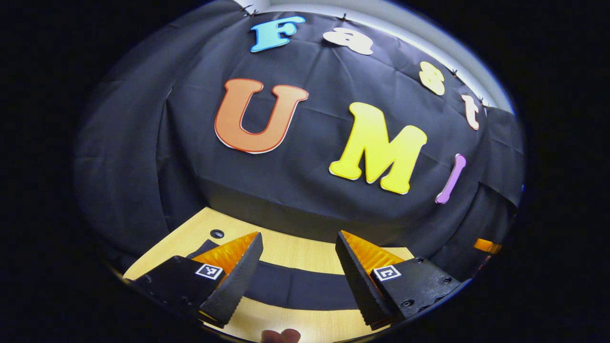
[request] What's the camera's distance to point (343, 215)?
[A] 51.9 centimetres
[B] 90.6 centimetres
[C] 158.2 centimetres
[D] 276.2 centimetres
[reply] A
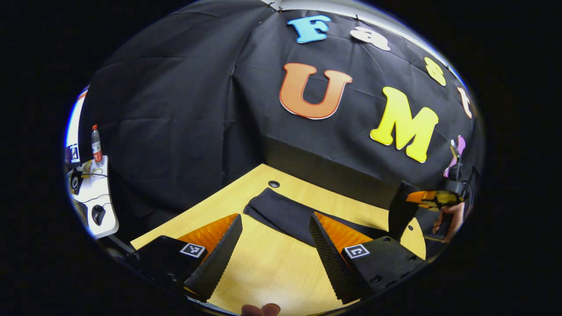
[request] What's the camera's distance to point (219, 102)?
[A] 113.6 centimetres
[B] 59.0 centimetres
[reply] B
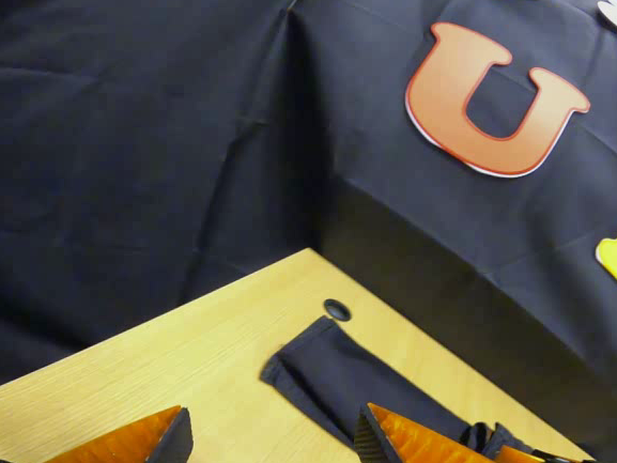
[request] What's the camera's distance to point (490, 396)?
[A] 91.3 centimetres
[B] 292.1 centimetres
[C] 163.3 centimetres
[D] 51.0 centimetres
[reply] D
